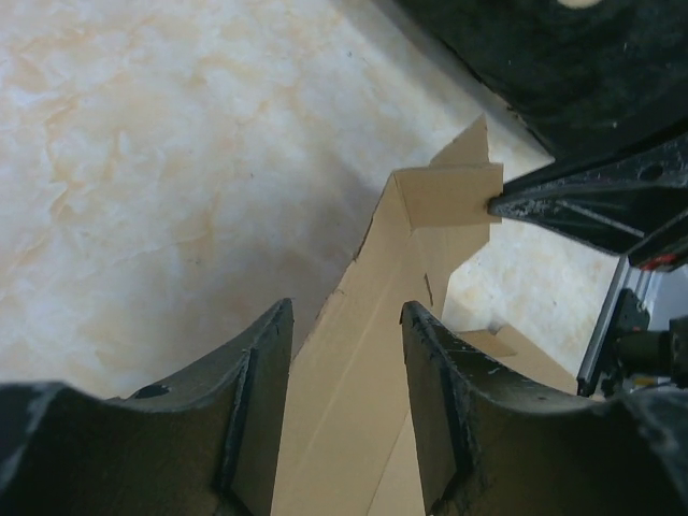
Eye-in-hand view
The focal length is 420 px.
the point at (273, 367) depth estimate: 11.3 centimeters
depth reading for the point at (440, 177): 22.7 centimeters
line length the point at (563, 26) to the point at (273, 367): 42.5 centimeters
